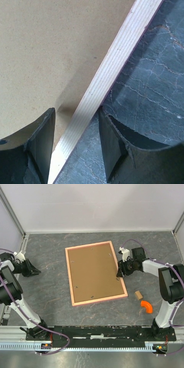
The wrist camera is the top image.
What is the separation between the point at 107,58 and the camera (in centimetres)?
13.5

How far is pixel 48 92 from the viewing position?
159 millimetres

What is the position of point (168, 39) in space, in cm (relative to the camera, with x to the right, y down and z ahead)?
(5.7, -3.9, 12.9)

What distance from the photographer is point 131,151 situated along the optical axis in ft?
0.194

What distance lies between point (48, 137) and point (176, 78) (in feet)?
0.345

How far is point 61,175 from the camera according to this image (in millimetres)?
182

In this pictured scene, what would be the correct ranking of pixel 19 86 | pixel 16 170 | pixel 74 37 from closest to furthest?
pixel 16 170 < pixel 74 37 < pixel 19 86

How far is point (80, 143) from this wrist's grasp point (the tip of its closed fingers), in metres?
0.040

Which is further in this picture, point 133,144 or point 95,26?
point 95,26

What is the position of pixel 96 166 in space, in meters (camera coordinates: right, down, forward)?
(0.004, 0.075, 0.168)

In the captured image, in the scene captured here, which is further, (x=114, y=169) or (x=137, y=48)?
(x=137, y=48)

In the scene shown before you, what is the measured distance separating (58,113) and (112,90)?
0.058 metres

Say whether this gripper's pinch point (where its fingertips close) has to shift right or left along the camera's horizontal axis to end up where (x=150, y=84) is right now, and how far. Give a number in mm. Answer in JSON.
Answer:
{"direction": "right", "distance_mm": 61}

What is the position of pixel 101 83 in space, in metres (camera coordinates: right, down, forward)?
(0.008, -0.007, 0.138)

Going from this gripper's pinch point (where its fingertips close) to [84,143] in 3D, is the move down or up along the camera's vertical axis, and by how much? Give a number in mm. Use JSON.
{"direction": "down", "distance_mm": 35}

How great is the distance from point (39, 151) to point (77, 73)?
84 millimetres

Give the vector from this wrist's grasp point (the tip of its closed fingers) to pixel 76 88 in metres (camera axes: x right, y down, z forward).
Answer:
(0.000, -0.021, 0.002)

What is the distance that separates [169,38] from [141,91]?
0.147 feet

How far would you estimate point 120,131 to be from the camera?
0.300 feet

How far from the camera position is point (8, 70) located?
165 millimetres

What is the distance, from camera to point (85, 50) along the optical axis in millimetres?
142

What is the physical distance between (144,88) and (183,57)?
3.6 cm

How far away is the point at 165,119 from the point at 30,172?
0.115 meters

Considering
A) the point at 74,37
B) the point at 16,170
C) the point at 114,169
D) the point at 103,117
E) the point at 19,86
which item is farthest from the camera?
the point at 19,86

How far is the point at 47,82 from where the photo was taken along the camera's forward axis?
6.18 inches

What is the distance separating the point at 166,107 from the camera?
0.456 ft

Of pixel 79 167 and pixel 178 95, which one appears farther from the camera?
pixel 79 167
